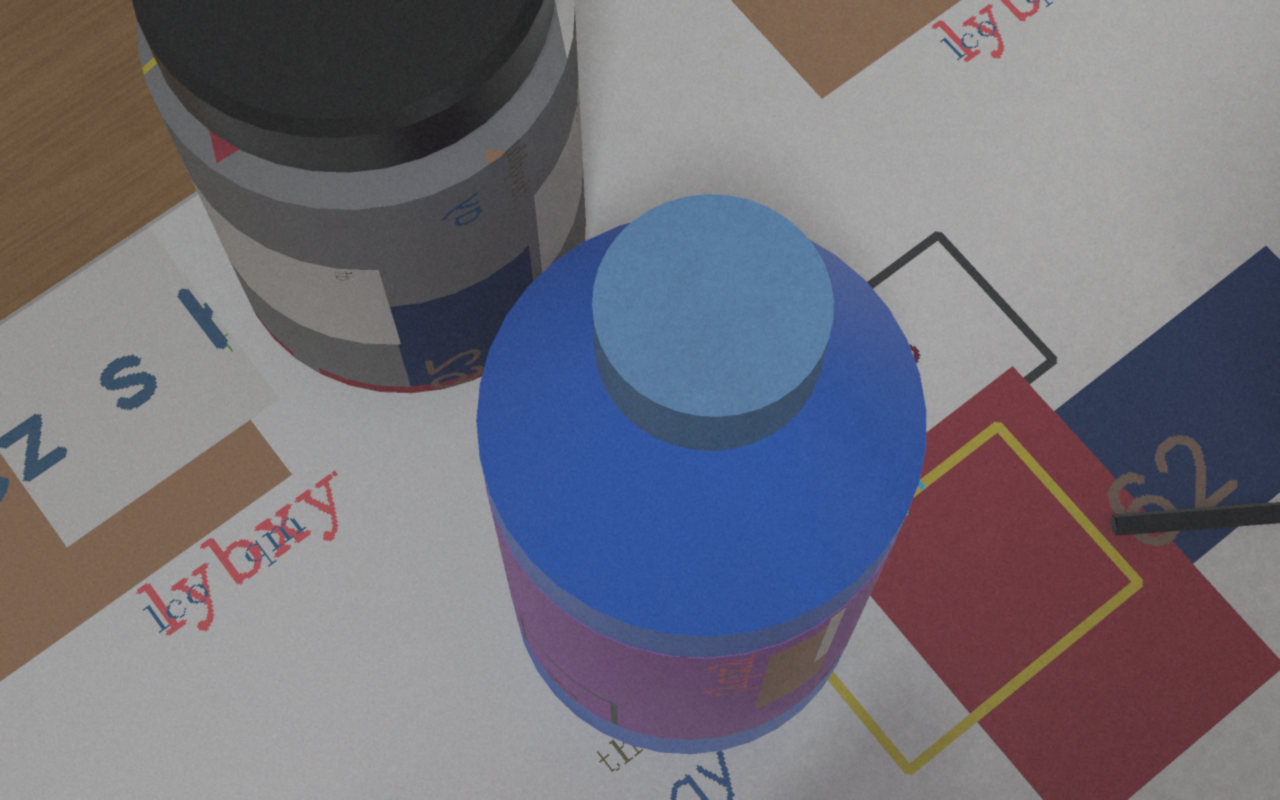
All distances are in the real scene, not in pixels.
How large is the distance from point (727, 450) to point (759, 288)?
0.02 meters

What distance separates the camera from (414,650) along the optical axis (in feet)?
1.18

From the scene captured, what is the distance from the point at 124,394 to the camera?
0.38 m

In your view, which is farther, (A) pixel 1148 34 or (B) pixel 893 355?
(A) pixel 1148 34

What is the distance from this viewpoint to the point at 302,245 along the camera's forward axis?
31.2 centimetres

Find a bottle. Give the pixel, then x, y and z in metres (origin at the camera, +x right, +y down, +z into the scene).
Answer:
(696, 469), at (0.007, 0.009, 0.251)

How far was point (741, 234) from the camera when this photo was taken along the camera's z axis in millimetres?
242

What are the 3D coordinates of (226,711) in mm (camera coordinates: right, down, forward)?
(-77, 58, 357)

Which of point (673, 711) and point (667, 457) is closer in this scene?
point (667, 457)

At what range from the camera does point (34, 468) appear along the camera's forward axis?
37.3 centimetres

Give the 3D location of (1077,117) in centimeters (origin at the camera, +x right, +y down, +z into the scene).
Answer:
(9.1, -5.9, 40.0)

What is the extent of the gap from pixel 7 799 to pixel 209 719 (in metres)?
0.04

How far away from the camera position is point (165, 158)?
1.12m

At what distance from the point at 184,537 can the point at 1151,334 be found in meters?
0.19

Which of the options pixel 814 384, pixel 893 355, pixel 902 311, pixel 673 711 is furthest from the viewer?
pixel 902 311

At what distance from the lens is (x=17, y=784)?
0.35 metres

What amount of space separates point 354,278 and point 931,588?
12.5 centimetres

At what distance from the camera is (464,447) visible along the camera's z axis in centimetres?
37.5
